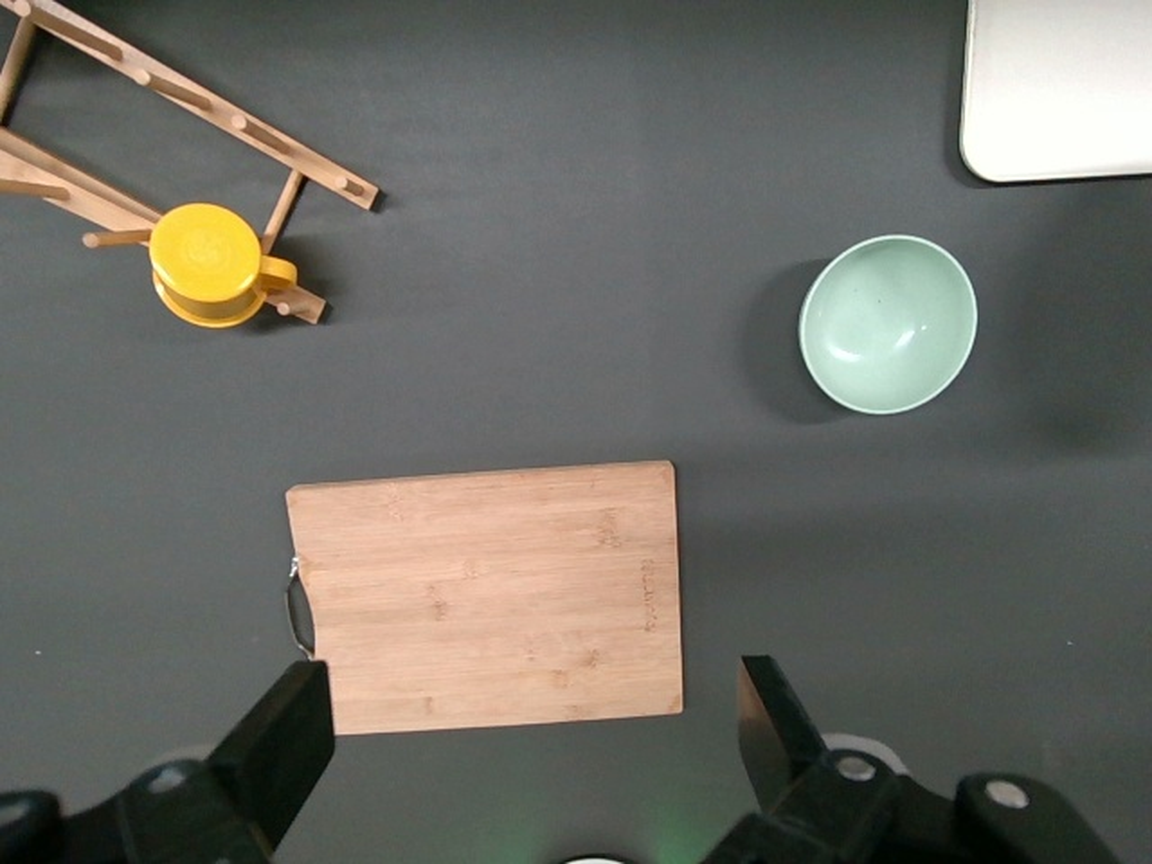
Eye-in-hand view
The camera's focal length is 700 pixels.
Prompt: Ignore everything else; how wide is the wooden cutting board @ column 501, row 598? Tell me briefly.
Response: Somewhere near 323 millimeters.

